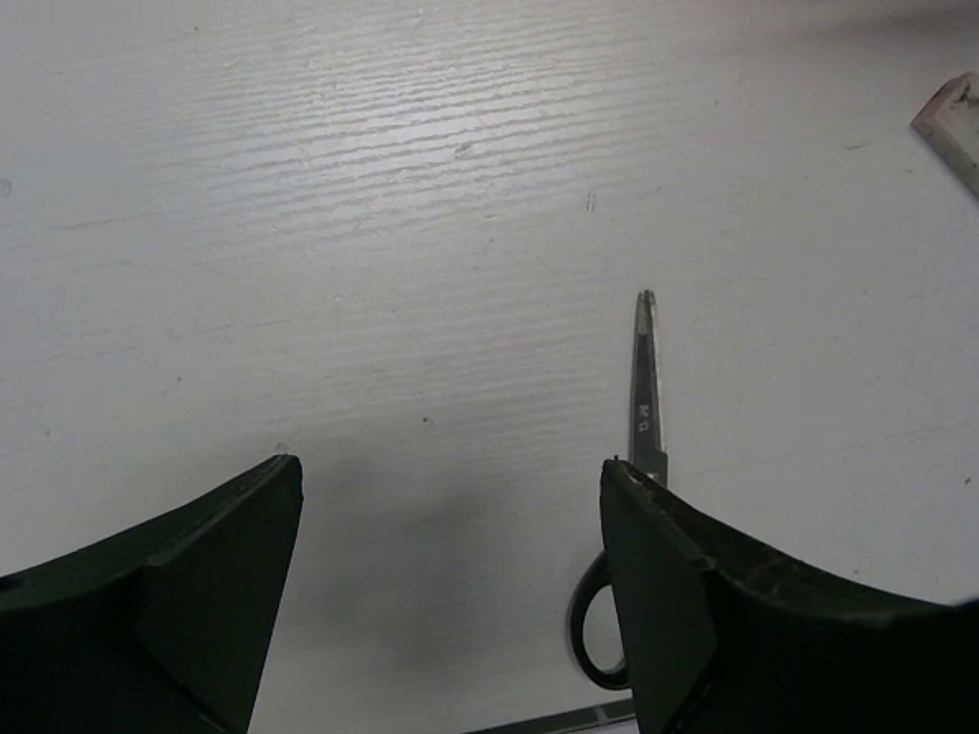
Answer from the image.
To be in line with the scissors seen at (649, 455), the fingertips should slide 7.4cm to the right.
Depth-wise, along the approach, the scissors seen at (649, 455) lies in front of the fingers by 5.9cm.
The straight-line distance between the gripper tips and the whitish eraser block seen at (963, 122) is 23.1cm.
